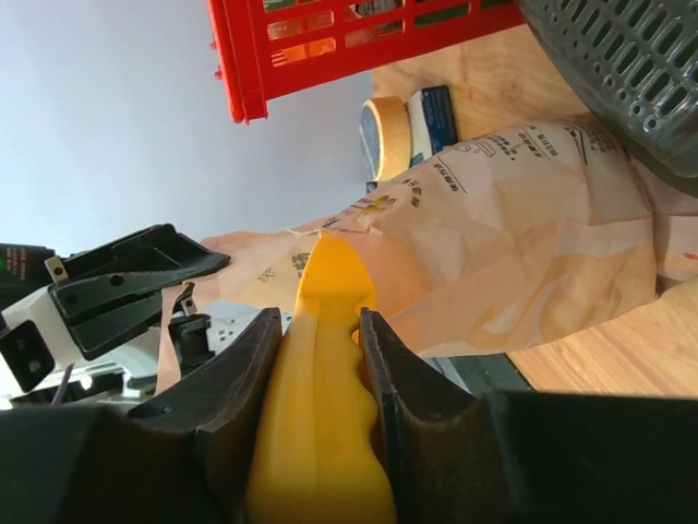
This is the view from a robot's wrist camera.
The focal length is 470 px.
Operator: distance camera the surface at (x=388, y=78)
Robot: approx. 711 mm
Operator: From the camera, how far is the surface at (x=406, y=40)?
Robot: approx. 318 mm
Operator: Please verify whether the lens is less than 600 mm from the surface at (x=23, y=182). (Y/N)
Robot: N
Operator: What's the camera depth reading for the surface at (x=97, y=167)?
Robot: approx. 797 mm
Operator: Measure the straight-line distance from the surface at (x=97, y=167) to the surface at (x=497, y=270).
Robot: approx. 787 mm
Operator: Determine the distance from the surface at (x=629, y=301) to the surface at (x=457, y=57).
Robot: approx. 327 mm
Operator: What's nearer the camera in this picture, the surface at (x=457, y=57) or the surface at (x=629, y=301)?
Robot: the surface at (x=629, y=301)
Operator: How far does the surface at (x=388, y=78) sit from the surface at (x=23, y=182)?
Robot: approx. 645 mm
